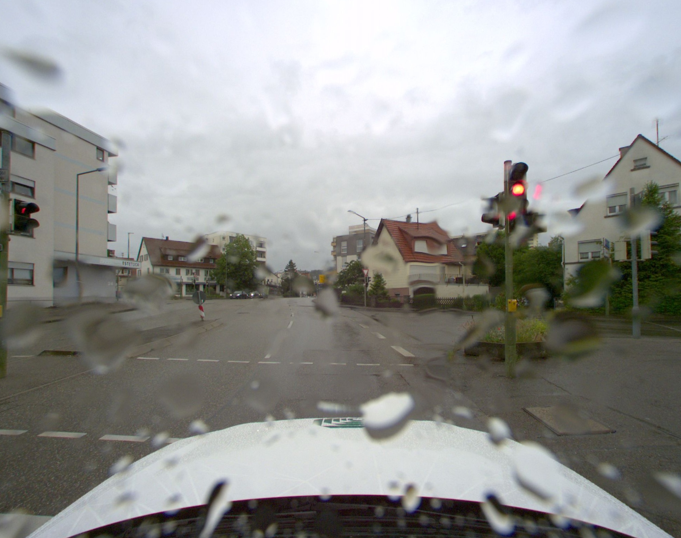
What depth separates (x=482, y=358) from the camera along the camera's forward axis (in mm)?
6827

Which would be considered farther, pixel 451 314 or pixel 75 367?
pixel 451 314

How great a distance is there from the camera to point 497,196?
571 centimetres

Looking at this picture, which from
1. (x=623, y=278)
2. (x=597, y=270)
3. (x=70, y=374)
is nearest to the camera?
(x=70, y=374)

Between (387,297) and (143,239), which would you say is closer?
(387,297)

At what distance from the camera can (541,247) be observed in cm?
2957

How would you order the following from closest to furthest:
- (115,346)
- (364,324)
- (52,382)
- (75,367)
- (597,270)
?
(52,382)
(75,367)
(115,346)
(364,324)
(597,270)

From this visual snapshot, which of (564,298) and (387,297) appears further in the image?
(387,297)

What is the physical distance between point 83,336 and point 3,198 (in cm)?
677

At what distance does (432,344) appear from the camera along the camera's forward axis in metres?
9.69

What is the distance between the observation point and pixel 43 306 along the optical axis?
23759 mm

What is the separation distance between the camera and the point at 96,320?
1621 cm

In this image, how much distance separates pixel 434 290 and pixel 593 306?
39.0 feet

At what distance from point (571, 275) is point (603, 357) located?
20252mm

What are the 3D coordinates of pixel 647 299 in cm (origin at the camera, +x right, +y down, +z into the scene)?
(1675, 168, 1853)

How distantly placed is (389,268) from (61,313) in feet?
89.0

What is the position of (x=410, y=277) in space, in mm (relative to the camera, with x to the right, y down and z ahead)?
(6749, 890, 32821)

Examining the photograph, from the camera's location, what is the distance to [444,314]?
20536mm

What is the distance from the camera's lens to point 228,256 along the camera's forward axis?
71697 millimetres

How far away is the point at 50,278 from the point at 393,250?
28.9 metres

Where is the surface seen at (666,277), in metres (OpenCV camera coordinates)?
(17.52, 0.48, 18.35)

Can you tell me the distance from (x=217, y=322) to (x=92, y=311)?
12.9m

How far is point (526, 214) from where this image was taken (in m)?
5.51
